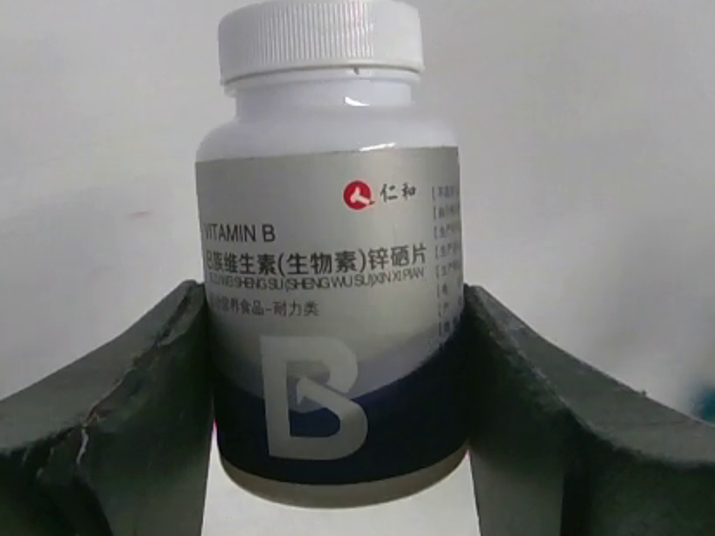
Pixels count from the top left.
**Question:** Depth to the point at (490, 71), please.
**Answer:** 40.7 centimeters

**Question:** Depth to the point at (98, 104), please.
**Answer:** 28.5 centimeters

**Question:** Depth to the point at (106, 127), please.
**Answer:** 28.5 centimeters

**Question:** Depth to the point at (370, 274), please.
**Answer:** 11.1 centimeters

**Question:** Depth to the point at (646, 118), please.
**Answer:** 46.9 centimeters

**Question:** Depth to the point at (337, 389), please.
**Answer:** 11.3 centimeters

